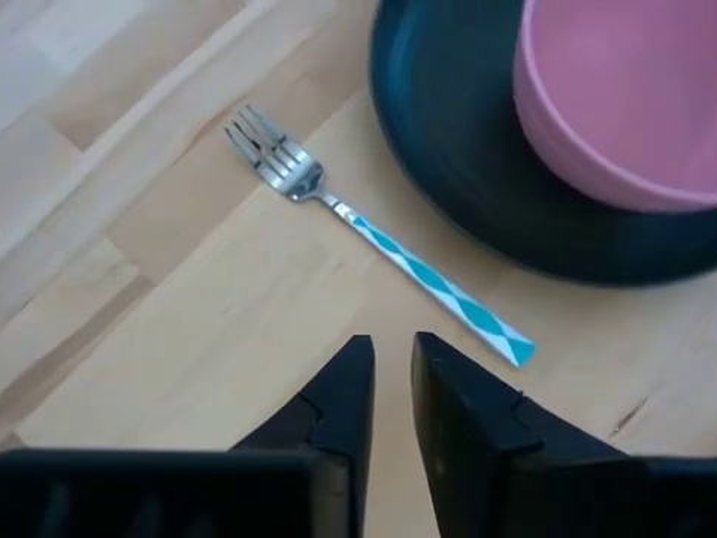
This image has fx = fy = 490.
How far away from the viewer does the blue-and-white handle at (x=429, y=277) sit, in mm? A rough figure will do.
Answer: 272 mm.
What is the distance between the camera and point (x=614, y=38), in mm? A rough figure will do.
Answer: 286 mm.
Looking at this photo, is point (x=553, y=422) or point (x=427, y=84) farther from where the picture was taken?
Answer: Point (x=427, y=84).
